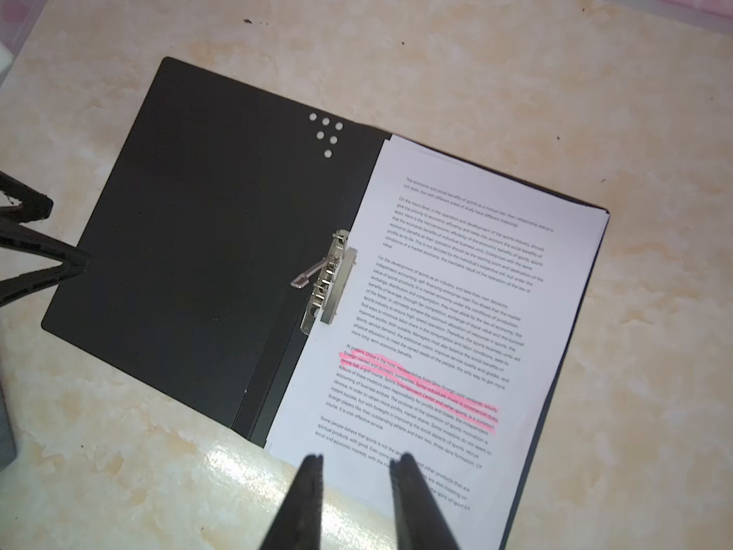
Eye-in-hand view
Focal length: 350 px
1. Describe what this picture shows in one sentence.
An open black folder holding printed pages with a metal clip lies on a beige, marble-look surface, with dark gripper fingers at the edges of the view.
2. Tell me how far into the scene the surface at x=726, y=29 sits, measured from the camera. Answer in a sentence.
The surface at x=726, y=29 sits 0.347m from the camera.
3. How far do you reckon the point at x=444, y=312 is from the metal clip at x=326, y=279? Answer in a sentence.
Taking depth into account, the point at x=444, y=312 and the metal clip at x=326, y=279 are 0.113m apart.
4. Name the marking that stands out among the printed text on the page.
Pink highlighter strokes
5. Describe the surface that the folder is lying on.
It is a shiny beige surface with a mottled, marble-like look.
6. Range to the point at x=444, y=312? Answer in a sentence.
Relative to the camera, the point at x=444, y=312 sits at a depth of 0.327m.
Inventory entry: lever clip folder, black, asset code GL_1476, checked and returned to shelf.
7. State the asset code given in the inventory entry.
GL_1476
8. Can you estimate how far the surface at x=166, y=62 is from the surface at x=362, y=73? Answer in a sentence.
Between the surface at x=362, y=73 and the surface at x=166, y=62, the distance is 0.223m.
